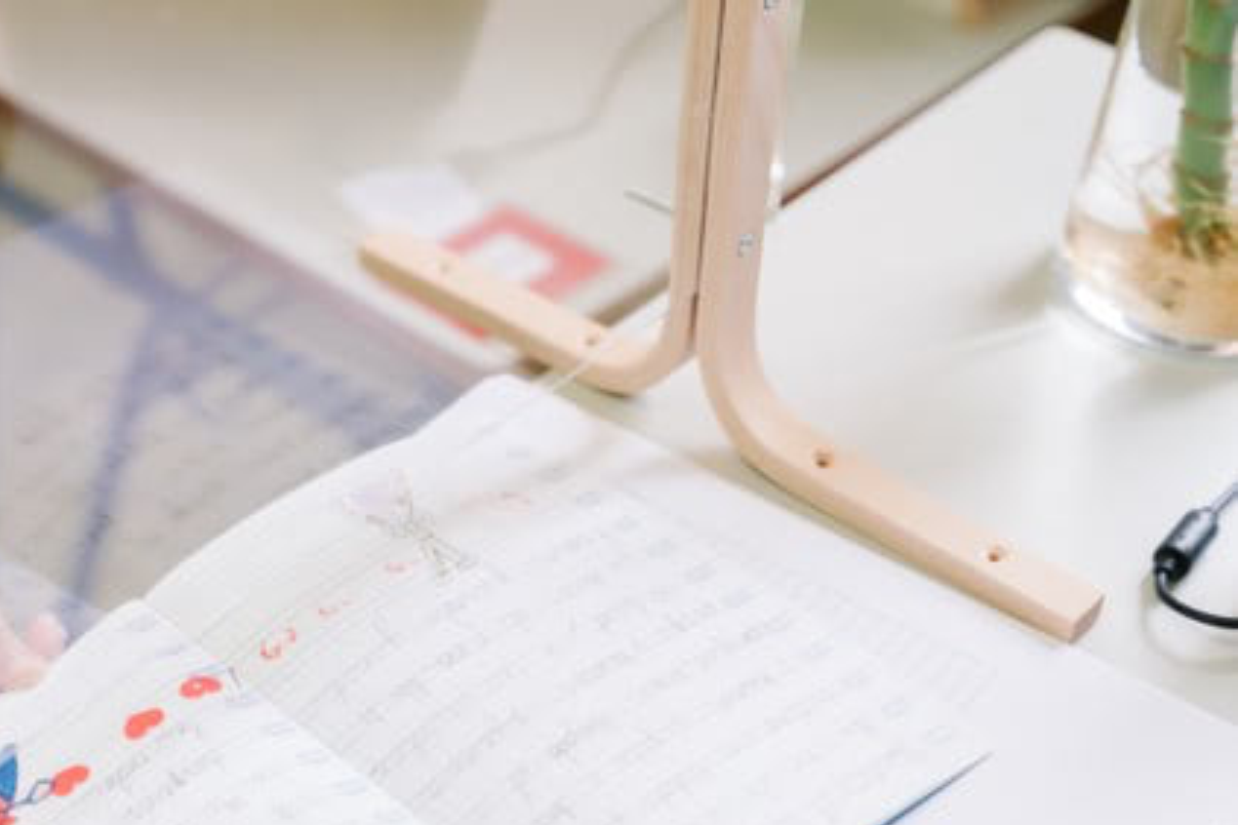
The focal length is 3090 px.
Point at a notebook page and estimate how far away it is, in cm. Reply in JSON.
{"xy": [566, 671], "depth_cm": 106.3}
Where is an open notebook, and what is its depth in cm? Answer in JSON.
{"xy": [358, 791], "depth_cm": 100.0}
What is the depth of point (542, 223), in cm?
136.3
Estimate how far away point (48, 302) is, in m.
1.279
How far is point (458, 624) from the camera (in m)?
1.083
